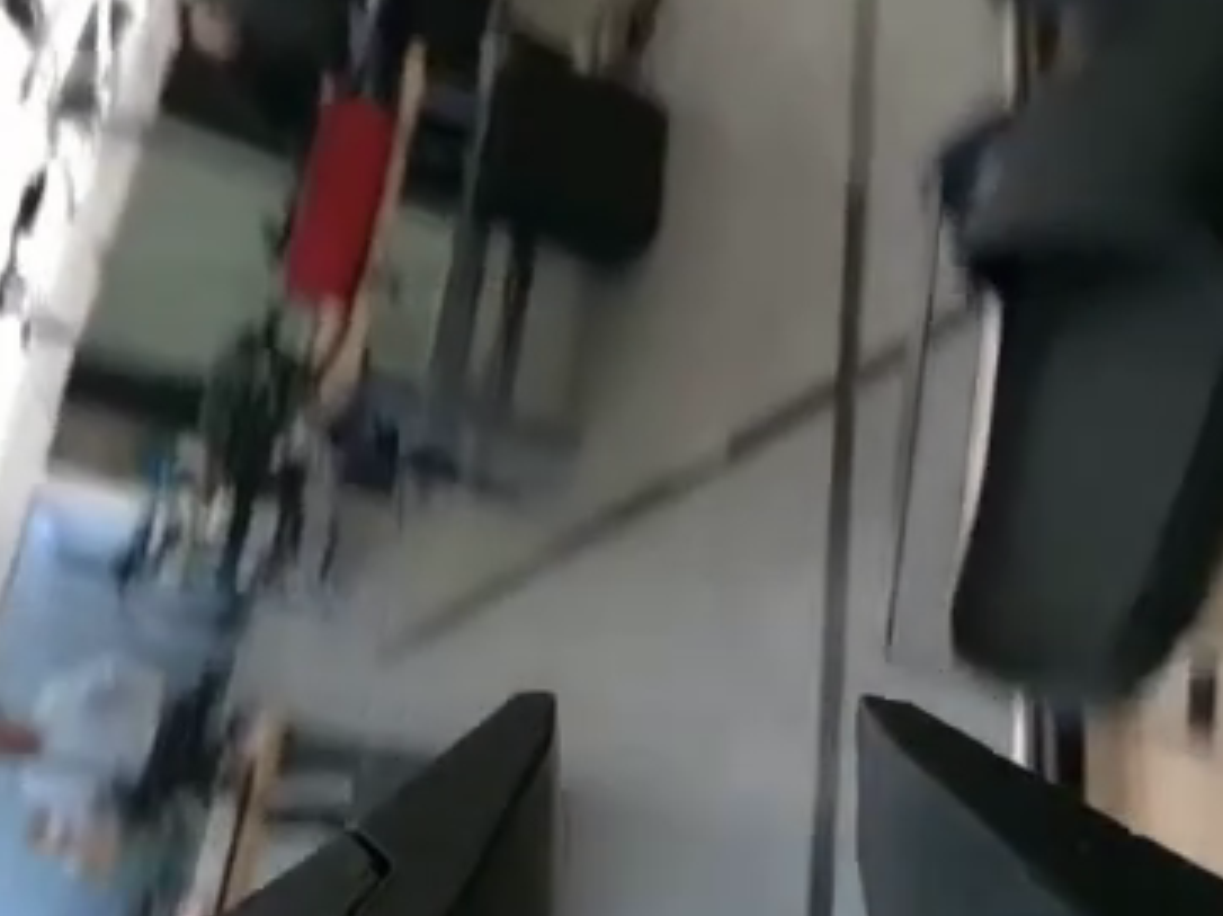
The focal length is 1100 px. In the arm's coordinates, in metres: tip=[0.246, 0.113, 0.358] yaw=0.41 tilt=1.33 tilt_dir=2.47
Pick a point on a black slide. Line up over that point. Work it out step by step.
Black slide: at (1092, 528)
Where the gripper would land: right of the image
Offset right in the image ~ -0.077 m
Offset up in the image ~ 0.163 m
Image right, in the arm's axes = (cos(yaw), sin(yaw)) = (cos(0.41), sin(0.41)) = (0.917, 0.399)
Image up, in the arm's axes = (-sin(yaw), cos(yaw)) = (-0.399, 0.917)
Move = offset right * image right + offset up * image up = -0.077 * (0.917, 0.399) + 0.163 * (-0.399, 0.917) = (-0.136, 0.119) m
New position = tip + move = (0.246, 0.113) + (-0.136, 0.119) = (0.110, 0.232) m
Length of the move = sqrt((-0.136)**2 + 0.119**2) = 0.181 m
Lined up to begin with (within 0.02 m)? 0.181 >= 0.02, so no
